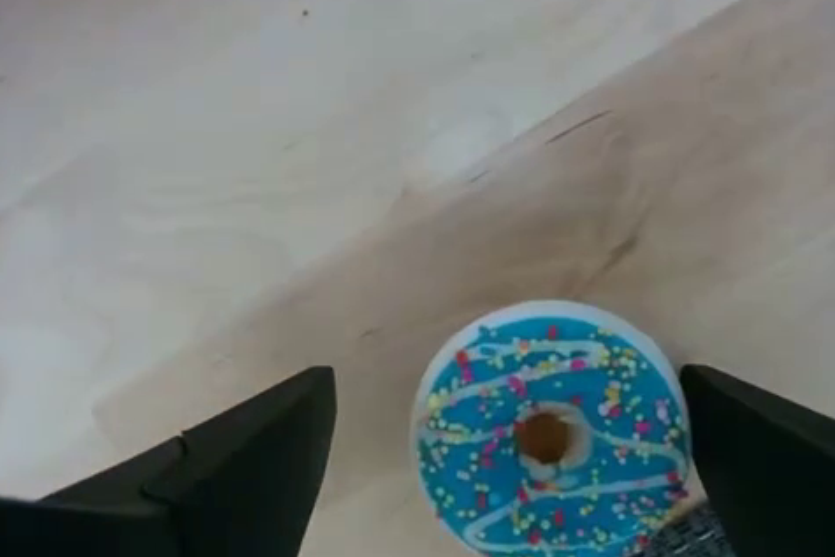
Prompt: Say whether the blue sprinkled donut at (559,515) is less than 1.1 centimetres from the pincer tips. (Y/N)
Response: N

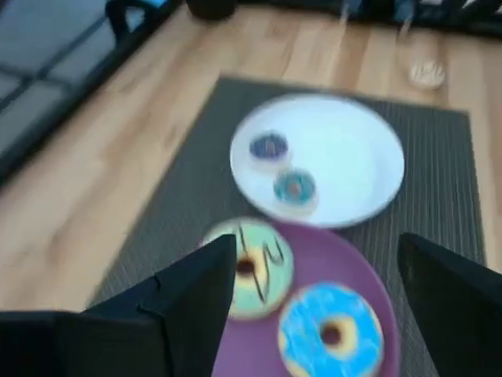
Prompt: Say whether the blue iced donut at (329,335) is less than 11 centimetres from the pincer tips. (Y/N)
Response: N

